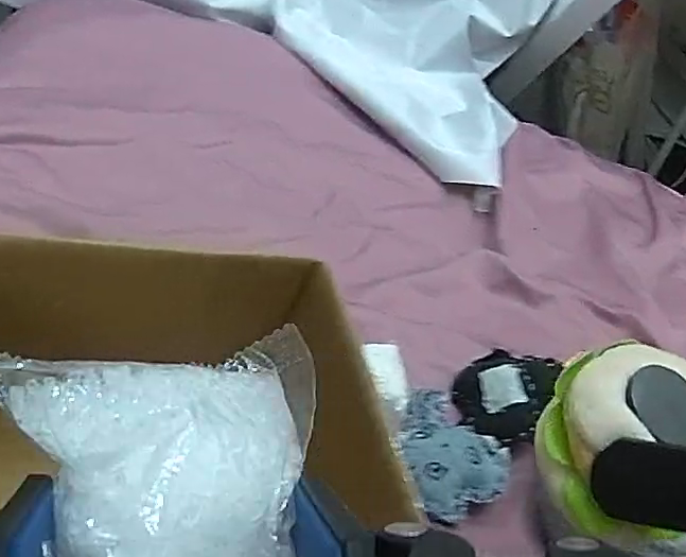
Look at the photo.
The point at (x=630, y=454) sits 17.1cm from the camera.
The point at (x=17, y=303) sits 27.8cm from the camera.
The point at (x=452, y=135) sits 64.6cm from the camera.
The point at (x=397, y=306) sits 46.5cm from the camera.
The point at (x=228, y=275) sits 30.2cm from the camera.
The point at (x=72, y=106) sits 50.4cm from the camera.
